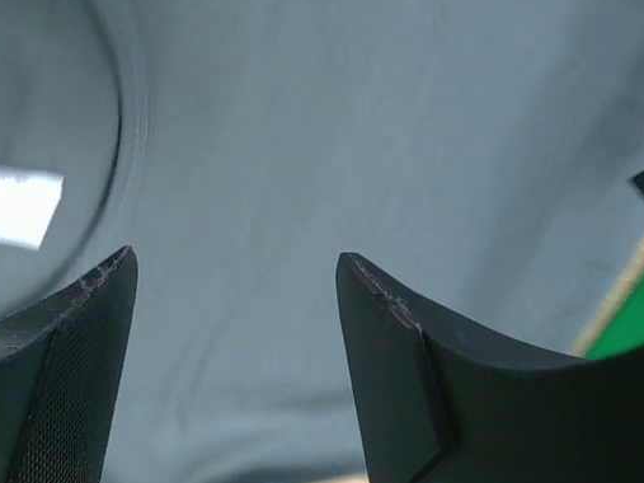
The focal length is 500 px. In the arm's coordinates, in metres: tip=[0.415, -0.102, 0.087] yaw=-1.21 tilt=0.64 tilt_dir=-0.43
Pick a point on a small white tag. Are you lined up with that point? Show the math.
Small white tag: pixel (9, 204)
Spot straight below the gripper: (162, 179)
Offset right in the picture: about -0.057 m
Offset up in the picture: about 0.001 m
Picture right, in the arm's axes = (cos(yaw), sin(yaw)) = (cos(-1.21), sin(-1.21)) = (0.353, -0.936)
Picture up, in the arm's axes = (-sin(yaw), cos(yaw)) = (0.936, 0.353)
Move = offset right * picture right + offset up * picture up = -0.057 * (0.353, -0.936) + 0.001 * (0.936, 0.353) = (-0.019, 0.054) m
Goal = tip + move = (0.415, -0.102) + (-0.019, 0.054) = (0.396, -0.048) m
Distance to move = sqrt((-0.019)^2 + 0.054^2) = 0.057 m
Lined up (within 0.02 m)? 0.057 >= 0.02, so no
